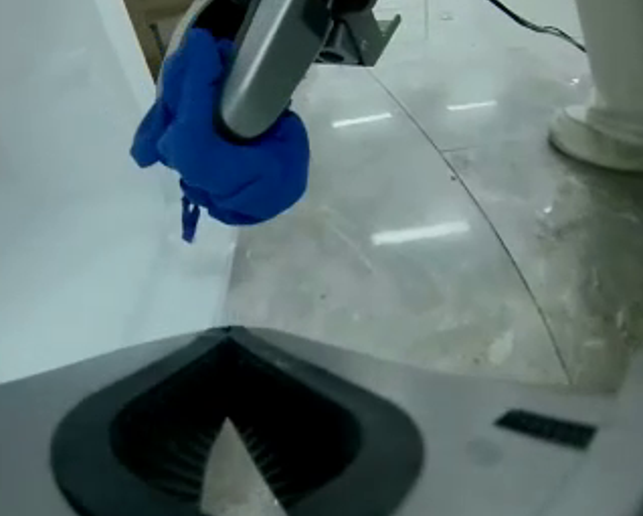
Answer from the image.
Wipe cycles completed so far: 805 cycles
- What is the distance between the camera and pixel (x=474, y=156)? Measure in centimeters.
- Maybe 38.9 centimetres.
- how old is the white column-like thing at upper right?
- Can't tell from the photo
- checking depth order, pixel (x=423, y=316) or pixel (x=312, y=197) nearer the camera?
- Closer: pixel (x=423, y=316)
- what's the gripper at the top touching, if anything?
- Blue fabric
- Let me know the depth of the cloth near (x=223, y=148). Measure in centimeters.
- Around 11.2 centimetres.
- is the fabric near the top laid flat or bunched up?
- Bunched up
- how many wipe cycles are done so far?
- 805 wipe cycles have been completed so far.
